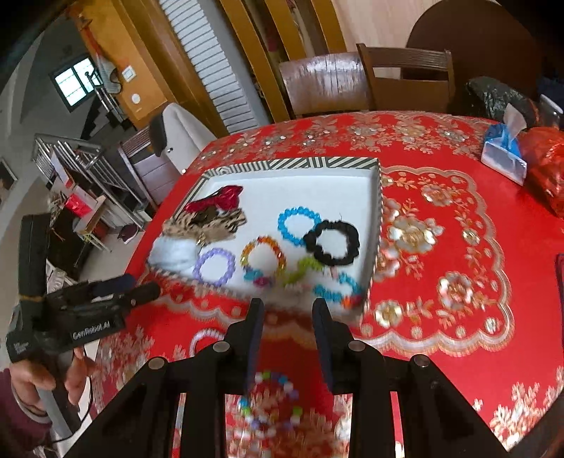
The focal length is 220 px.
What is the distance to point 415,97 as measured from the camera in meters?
0.566

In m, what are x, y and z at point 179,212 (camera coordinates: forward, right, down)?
(0.357, -0.189, -0.067)

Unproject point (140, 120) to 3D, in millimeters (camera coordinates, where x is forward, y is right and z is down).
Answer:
(877, -823, -741)

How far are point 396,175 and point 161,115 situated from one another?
906 mm

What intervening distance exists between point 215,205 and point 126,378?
325 mm

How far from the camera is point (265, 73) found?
0.739m

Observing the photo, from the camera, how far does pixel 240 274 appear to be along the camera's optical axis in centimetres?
27.1

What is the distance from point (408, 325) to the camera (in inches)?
7.05

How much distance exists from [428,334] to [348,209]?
18.5 centimetres

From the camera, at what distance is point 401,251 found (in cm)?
22.4

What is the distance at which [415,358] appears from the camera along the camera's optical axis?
0.214 ft

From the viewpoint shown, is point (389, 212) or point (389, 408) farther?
point (389, 212)

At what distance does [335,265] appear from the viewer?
0.233 meters

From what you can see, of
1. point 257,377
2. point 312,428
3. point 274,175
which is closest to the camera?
point 312,428

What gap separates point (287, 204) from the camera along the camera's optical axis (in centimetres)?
31.6

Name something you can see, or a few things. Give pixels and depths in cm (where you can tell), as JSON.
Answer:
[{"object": "black scrunchie", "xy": [331, 241], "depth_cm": 25.6}, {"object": "tissue pack", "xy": [502, 155]}, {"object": "multicoloured bead bracelet", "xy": [271, 402]}, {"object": "purple bead bracelet", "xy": [213, 266]}, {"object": "striped-rim white tray", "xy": [378, 197]}]

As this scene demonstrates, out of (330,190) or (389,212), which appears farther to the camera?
(330,190)

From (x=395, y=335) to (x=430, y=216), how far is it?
16.1cm
